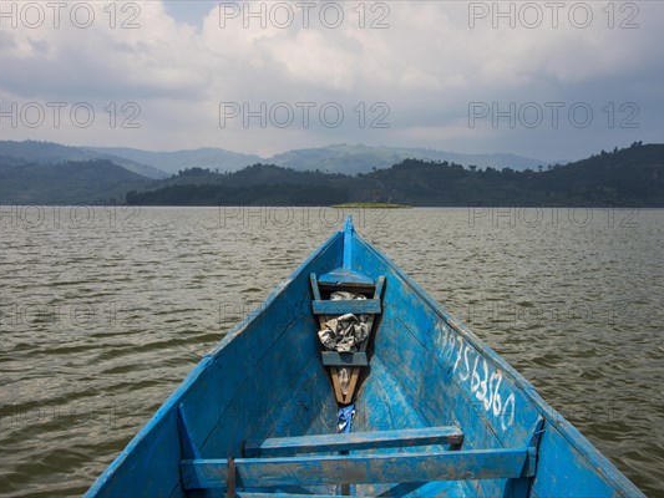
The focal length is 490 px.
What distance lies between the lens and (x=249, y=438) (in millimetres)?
4609

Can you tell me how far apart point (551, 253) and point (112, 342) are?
2638cm

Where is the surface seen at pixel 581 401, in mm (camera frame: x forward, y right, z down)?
(8409, 4344, 2662)

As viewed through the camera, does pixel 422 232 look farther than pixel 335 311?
Yes

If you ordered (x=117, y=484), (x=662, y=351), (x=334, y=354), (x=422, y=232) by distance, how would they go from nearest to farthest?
1. (x=117, y=484)
2. (x=334, y=354)
3. (x=662, y=351)
4. (x=422, y=232)

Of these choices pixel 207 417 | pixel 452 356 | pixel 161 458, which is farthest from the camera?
pixel 452 356

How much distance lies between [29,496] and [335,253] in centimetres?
537

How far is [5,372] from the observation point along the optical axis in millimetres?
9197

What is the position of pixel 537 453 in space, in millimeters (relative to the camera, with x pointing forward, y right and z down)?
(3456, 1471, 1466)

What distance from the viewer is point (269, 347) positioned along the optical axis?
5577 millimetres

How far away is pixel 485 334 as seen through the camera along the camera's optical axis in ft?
39.2

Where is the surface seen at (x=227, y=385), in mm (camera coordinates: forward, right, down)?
(4355, -930, 1215)

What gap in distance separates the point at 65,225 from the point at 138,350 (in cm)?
5435

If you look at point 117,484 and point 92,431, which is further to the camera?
point 92,431

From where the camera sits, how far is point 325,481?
3439 millimetres

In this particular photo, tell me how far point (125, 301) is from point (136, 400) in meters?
7.64

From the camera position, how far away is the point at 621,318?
46.2 feet

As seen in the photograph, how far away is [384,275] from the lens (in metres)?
7.31

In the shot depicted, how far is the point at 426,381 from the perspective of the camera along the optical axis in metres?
5.58

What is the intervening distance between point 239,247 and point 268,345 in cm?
2758

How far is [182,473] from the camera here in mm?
3401

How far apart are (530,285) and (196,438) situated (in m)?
17.4

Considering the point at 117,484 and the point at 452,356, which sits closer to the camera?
the point at 117,484
